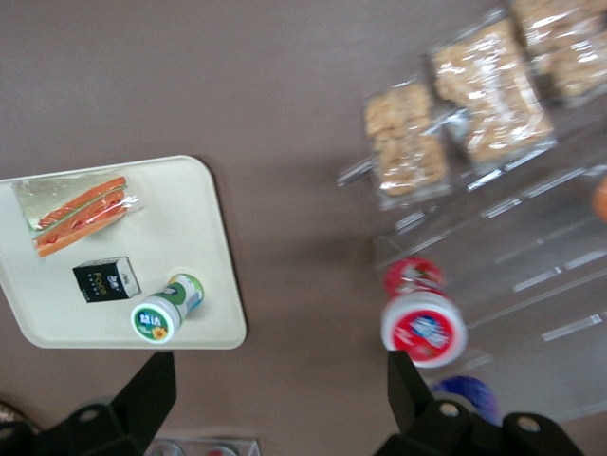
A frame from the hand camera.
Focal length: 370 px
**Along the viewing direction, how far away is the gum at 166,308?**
40.7 centimeters

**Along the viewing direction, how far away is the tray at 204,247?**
46.7 centimeters

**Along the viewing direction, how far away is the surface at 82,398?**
61.4 centimeters

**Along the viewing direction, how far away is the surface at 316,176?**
41.0 centimeters

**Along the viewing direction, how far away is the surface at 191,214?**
45.5 centimeters

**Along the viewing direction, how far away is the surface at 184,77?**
40.2 centimeters

